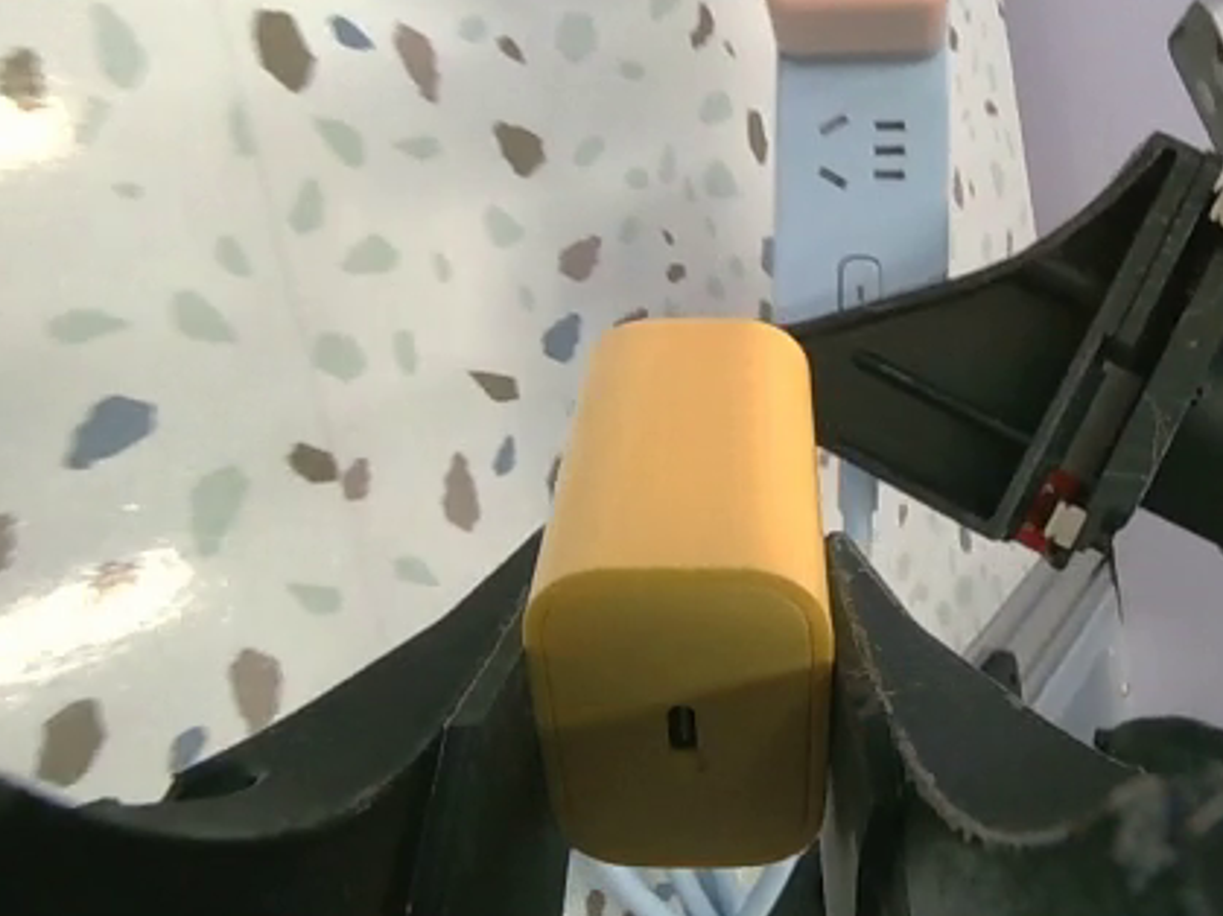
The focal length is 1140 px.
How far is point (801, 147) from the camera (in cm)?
28.1
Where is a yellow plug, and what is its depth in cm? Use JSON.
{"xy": [678, 614], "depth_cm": 10.4}
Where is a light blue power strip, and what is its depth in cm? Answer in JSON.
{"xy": [862, 126], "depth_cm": 27.9}
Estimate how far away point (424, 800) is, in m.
0.074
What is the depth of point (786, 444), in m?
0.126
